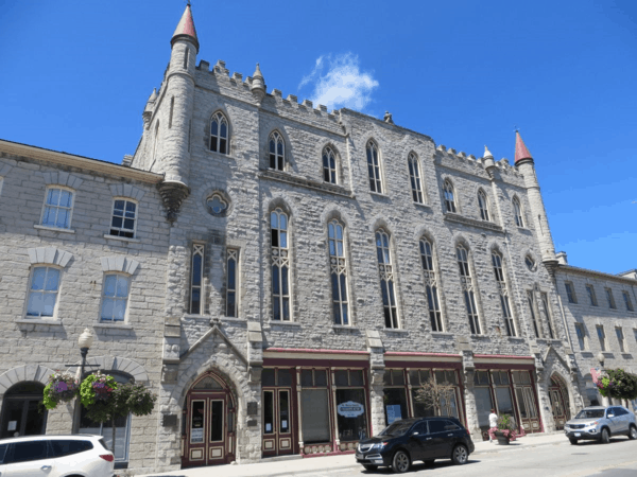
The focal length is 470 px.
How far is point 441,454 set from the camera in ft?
49.0

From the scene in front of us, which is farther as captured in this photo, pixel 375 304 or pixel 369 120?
pixel 369 120

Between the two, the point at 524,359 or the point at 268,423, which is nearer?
the point at 268,423

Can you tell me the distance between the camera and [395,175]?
2719 centimetres

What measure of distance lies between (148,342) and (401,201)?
15659mm

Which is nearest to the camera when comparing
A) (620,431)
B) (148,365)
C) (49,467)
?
(49,467)

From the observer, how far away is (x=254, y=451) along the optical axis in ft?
58.0

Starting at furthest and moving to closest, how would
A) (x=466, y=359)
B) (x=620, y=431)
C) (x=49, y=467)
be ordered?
(x=466, y=359), (x=620, y=431), (x=49, y=467)

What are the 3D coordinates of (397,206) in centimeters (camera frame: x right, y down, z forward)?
(443, -181, 2634)

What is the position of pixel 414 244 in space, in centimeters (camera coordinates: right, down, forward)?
(533, 32, 2606)

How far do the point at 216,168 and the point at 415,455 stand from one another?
14.1m

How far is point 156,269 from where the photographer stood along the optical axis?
18.2m

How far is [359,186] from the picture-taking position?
25375mm

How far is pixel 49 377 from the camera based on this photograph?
44.7 ft

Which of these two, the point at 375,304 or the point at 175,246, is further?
the point at 375,304

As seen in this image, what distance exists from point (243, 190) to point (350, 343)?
8.57 metres

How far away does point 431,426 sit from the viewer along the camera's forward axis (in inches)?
598

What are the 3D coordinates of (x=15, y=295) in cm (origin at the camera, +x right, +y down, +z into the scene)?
(-1002, 188, 1555)

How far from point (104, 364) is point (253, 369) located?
17.7 ft

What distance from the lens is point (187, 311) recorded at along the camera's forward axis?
1823cm

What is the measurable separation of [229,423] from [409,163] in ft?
59.3

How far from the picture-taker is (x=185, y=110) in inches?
814

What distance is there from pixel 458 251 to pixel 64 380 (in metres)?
21.9
